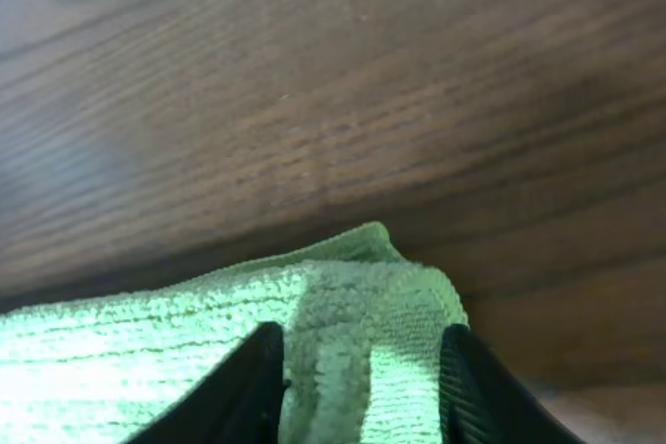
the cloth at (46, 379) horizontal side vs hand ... left
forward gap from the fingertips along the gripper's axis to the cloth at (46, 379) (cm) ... 4.8
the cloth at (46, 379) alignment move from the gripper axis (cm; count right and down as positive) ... [-10.7, 5.7]
